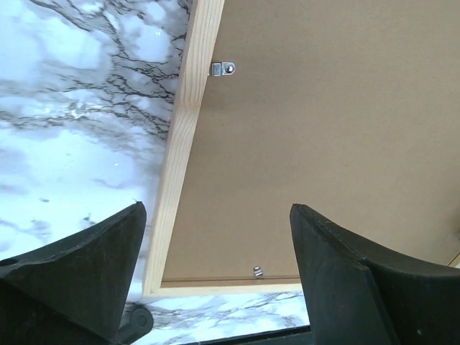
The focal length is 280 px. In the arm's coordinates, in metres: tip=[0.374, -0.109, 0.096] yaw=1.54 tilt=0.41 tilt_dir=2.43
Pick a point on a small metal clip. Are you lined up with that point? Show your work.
Small metal clip: at (219, 68)
Spot straight below the gripper: (196, 150)
Error right in the picture ≈ 0.018 m
Error up in the picture ≈ 0.058 m
Picture right, in the arm's axes = (cos(yaw), sin(yaw)) = (cos(1.54), sin(1.54)) = (0.031, 1.000)
Picture up, in the arm's axes = (-sin(yaw), cos(yaw)) = (-1.000, 0.031)
Move = error right × picture right + error up × picture up = 0.018 × (0.031, 1.000) + 0.058 × (-1.000, 0.031) = (-0.057, 0.020) m
Goal = tip + move = (0.374, -0.109) + (-0.057, 0.020) = (0.317, -0.089) m
Distance to move = √((-0.057)² + 0.020²) = 0.060 m
Lined up (within 0.02 m)? 0.060 ≥ 0.02, so no
